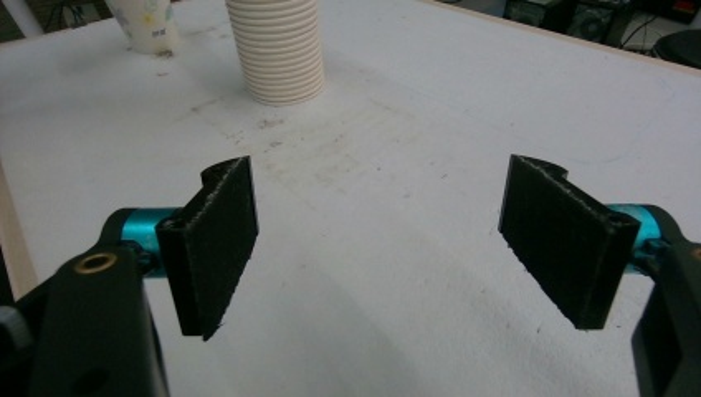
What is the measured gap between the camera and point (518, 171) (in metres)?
0.10

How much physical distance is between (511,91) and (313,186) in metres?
0.20

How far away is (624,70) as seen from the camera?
0.34 m

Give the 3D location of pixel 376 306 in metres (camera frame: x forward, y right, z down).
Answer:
(0.176, 0.013, 0.053)

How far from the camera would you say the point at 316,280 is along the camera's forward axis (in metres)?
0.19

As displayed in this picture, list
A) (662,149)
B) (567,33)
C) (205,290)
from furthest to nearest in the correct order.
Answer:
1. (567,33)
2. (662,149)
3. (205,290)

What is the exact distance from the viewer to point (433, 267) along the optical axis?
0.19 metres

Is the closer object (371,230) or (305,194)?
(371,230)

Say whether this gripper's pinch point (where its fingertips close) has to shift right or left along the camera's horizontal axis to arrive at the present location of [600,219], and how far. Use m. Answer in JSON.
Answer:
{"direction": "right", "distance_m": 0.043}

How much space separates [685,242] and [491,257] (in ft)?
0.39

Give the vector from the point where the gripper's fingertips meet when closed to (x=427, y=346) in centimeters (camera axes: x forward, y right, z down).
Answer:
(4.9, 2.6, 6.0)

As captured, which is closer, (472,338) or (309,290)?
(472,338)

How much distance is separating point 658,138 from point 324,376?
0.29m

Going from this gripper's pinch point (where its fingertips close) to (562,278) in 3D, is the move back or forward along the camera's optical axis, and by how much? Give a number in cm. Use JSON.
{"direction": "back", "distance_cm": 2.7}

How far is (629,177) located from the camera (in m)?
0.23

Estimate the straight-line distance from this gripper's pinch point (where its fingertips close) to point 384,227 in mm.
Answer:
101

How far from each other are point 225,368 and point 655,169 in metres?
0.29

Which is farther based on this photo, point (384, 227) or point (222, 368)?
point (384, 227)

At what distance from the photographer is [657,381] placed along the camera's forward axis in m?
0.06

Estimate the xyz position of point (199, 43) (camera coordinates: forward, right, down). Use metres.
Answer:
(0.427, -0.180, -0.184)

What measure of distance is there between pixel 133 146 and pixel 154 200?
0.247 feet

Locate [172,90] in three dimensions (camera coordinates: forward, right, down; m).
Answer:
(0.345, -0.171, -0.104)

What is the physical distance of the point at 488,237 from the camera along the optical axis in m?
0.20

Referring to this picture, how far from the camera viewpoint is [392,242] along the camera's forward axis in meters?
0.20

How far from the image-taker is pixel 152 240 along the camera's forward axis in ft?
0.26

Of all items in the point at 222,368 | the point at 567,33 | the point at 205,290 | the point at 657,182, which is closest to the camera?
the point at 205,290

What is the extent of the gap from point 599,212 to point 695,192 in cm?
22.0
